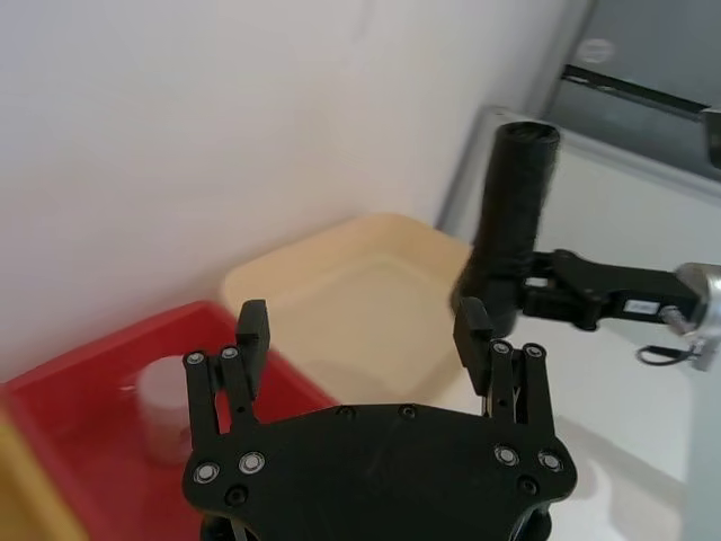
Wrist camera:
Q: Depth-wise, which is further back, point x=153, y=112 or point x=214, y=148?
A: Point x=214, y=148.
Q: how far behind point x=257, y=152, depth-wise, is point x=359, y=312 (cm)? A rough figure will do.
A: 15 cm.
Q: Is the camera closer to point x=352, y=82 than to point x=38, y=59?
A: No.
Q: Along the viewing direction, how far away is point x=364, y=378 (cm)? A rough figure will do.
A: 53 cm.
